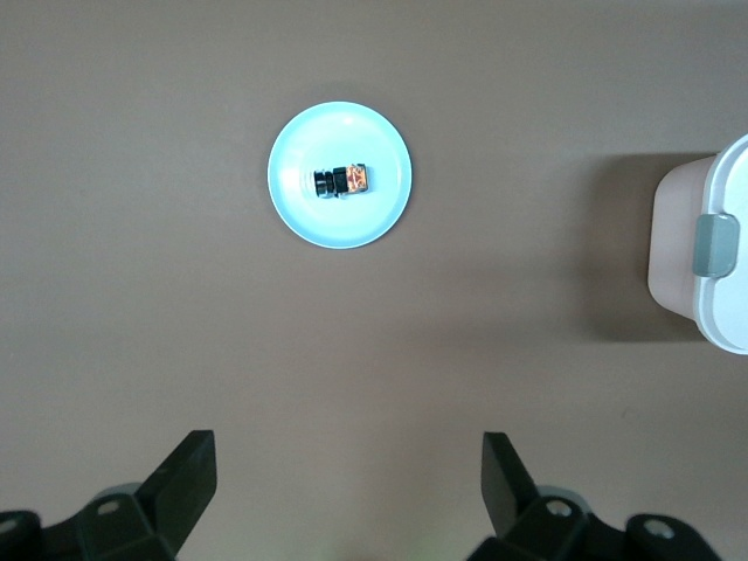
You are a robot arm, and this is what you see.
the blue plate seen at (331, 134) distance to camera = 0.588m
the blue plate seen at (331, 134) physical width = 0.185m
